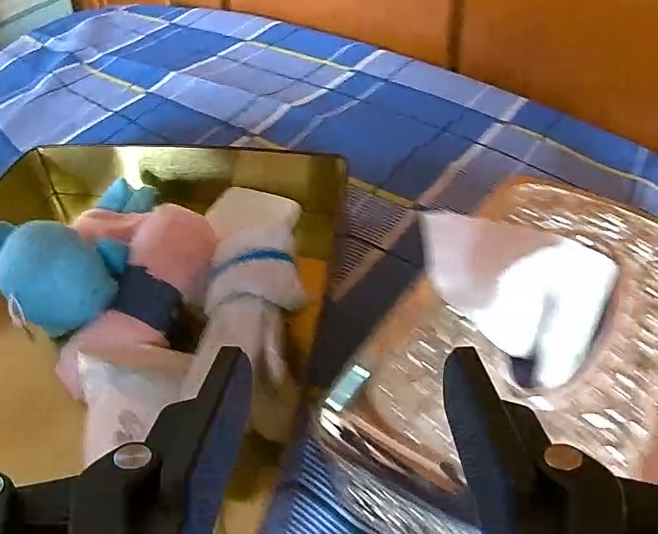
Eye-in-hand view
Along the camera's viewing axis, point (417, 67) is 52.0 centimeters out.
Between point (296, 208) and point (495, 331), the lens is nearest to point (495, 331).
Along the camera's viewing axis, the silver tissue box seen at (651, 323) is 16.3 centimeters out.
From the viewpoint of this photo, point (393, 367) is 17.1 centimeters away.
From where the picture was taken, point (557, 400) is about 14.9 centimeters away.
Along the camera's viewing axis, point (498, 456) is 7.9 centimeters out.
The 3D distance between point (557, 400) and point (495, 331) comes to 3.1 centimeters.
The distance between the lens and point (367, 483) is 16.6 centimeters.
